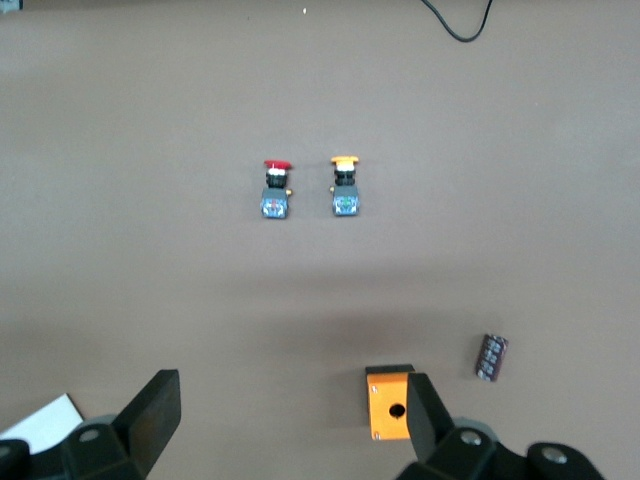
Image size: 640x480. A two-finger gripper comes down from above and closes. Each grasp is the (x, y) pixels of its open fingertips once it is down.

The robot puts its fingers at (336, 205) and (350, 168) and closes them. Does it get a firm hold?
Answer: No

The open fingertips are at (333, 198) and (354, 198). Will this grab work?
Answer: No

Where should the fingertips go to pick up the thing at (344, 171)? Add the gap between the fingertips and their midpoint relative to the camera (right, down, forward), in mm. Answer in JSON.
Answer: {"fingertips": [[323, 187], [363, 186]], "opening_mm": 56, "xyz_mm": [30, -78, 548]}

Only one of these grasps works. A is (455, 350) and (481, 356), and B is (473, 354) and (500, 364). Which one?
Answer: B

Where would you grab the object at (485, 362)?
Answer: [[481, 383], [499, 327]]

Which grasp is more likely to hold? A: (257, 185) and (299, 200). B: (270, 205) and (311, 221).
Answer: A

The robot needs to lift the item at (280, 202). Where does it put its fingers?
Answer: [[258, 188], [296, 191]]

